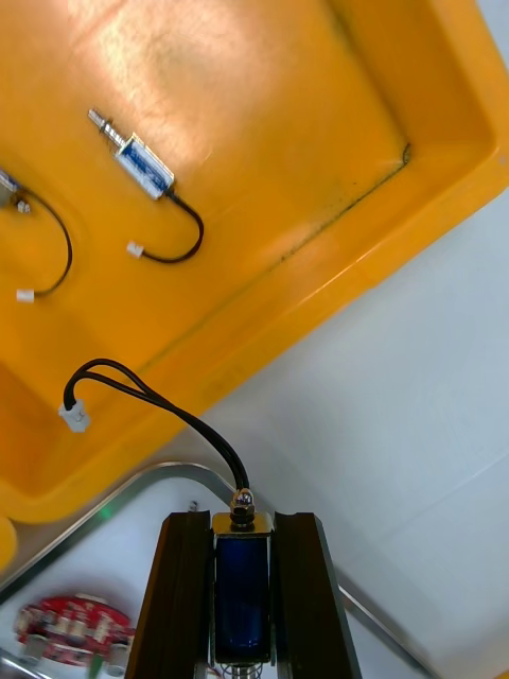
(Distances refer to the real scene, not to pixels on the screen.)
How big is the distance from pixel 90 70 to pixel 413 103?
16.5 cm

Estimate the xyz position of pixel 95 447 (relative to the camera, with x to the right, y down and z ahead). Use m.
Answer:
(-0.077, 0.061, 0.216)

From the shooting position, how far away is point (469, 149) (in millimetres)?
192

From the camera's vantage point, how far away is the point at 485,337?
283mm

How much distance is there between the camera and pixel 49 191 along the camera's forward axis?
8.85 inches

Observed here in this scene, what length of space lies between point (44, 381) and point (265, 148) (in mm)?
192

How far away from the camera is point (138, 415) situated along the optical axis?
0.210 metres

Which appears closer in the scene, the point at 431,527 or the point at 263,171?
the point at 263,171

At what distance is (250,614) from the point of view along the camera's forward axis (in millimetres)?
89

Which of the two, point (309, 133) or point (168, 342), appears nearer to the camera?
point (309, 133)

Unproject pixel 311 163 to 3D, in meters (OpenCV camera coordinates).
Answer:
(0.038, -0.093, 0.234)

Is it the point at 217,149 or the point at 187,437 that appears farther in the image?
the point at 187,437

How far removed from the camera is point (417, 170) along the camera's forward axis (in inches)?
8.76

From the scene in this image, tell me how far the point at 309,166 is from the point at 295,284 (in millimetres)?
75

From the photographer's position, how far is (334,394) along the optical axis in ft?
0.932

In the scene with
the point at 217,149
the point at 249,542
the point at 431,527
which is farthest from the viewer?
the point at 431,527

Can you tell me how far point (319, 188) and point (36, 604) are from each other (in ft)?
1.142

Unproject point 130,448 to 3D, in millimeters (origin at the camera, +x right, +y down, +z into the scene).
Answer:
(-56, 58, 204)

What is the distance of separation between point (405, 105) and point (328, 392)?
0.575ft

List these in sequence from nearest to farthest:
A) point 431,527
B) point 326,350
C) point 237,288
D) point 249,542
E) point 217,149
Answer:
point 249,542, point 217,149, point 237,288, point 326,350, point 431,527

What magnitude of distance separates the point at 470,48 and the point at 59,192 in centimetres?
20.4

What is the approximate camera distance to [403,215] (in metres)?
0.190

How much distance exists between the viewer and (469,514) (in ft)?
1.085
